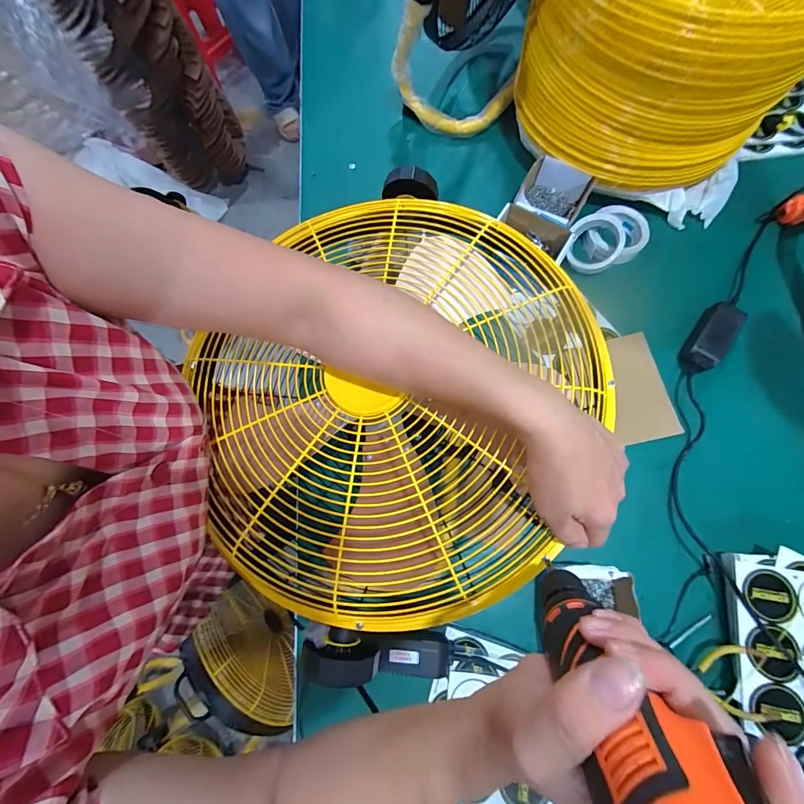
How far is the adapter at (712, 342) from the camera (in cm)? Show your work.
Opposite edges: (734, 303), (689, 374)
Real size ≈ 14.1 cm
Size in the image = √((734 - 689)² + (374 - 303)²) = 84 px
Focal length ≈ 370 px
Depth = focal length × real size / size in the image = 370 × 14.1 / 84 = 62.1 cm
